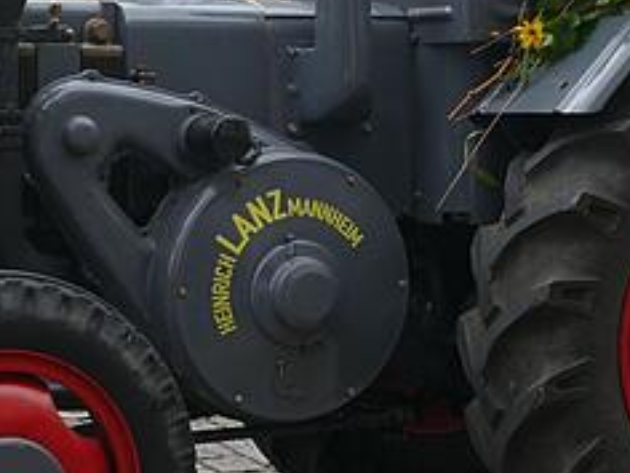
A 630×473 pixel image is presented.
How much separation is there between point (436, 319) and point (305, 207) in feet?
2.33

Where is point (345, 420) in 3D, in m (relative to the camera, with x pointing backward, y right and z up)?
(-5.17, 0.07, -0.45)

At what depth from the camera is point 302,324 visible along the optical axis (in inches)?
187

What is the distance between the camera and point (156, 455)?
170 inches

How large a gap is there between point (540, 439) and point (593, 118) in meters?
0.76

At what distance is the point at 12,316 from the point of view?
4211 mm

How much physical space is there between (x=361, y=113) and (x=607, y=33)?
0.64m

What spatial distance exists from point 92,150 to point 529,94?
3.41ft

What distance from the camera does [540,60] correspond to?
4.99 meters

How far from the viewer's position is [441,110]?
5208 millimetres

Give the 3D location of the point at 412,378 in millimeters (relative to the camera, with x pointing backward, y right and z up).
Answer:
(-5348, 247, -360)

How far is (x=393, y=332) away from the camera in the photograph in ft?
16.3

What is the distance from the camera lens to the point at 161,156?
189 inches

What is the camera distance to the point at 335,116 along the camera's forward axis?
16.8 feet

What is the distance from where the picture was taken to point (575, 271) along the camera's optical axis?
184 inches

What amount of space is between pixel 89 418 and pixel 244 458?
297 centimetres

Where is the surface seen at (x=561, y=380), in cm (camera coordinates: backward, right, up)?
(-465, 54, -32)

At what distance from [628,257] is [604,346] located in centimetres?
21
